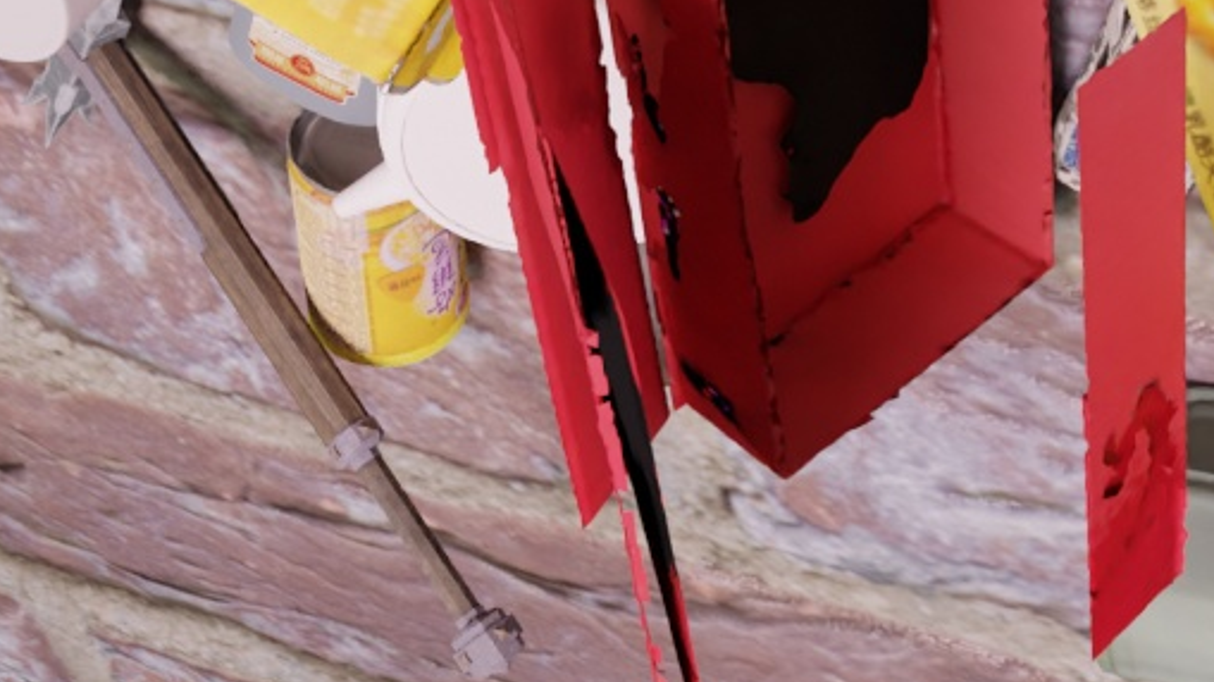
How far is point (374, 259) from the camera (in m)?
0.833
